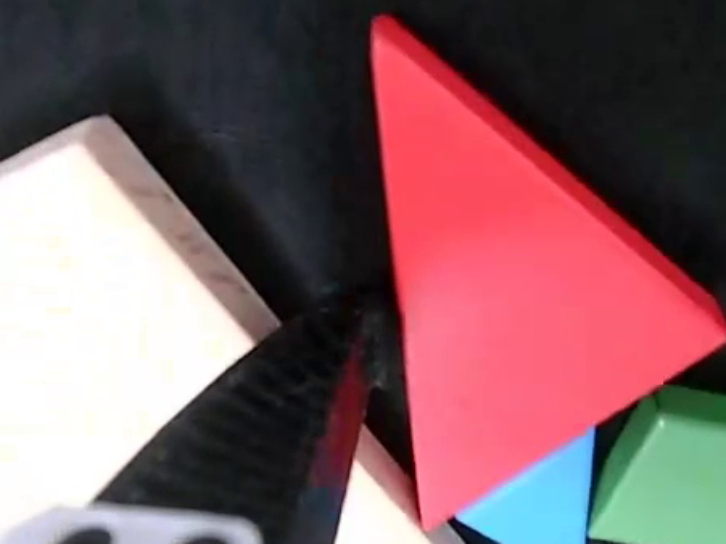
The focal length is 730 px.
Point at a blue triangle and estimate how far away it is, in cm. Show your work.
Position in the image: (533, 514)
Edges: (483, 498), (588, 507)
Apparent span = sqrt((588 - 483)**2 + (507 - 498)**2) = 105 px
Real span ~ 1.9 cm
Distance from the camera = focal length * real span / apparent span = 730 * 1.9 / 105 = 13.2 cm
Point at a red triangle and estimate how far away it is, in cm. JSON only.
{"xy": [544, 313], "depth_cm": 10.7}
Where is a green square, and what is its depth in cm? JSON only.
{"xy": [709, 473], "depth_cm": 12.5}
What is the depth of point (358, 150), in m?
0.103
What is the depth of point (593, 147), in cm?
10.3
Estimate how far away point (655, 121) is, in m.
0.100
